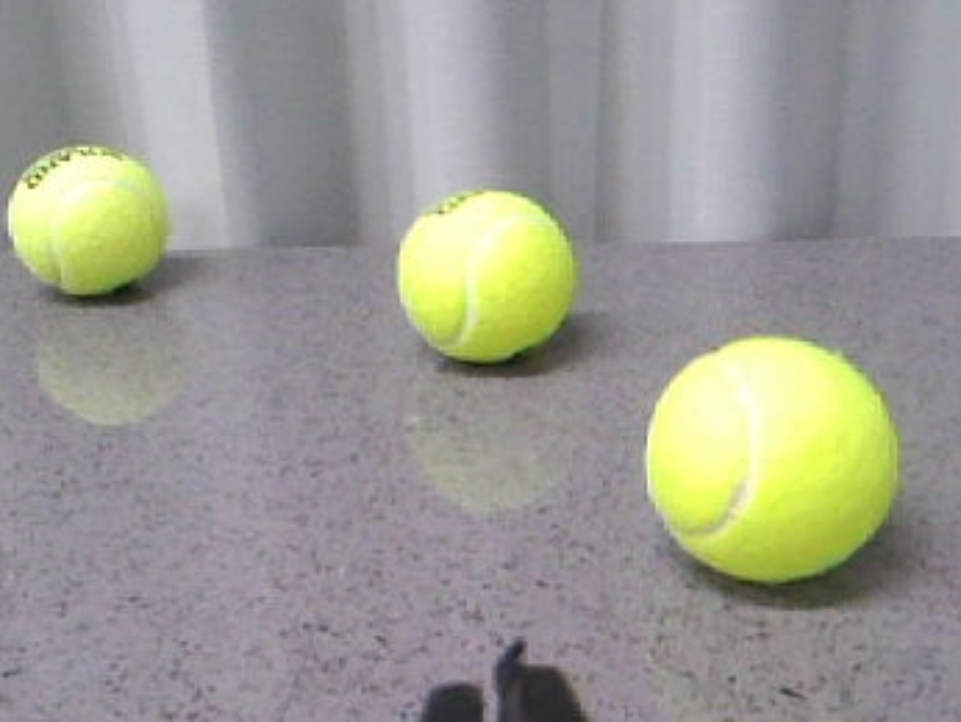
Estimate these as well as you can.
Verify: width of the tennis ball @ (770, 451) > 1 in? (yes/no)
Yes
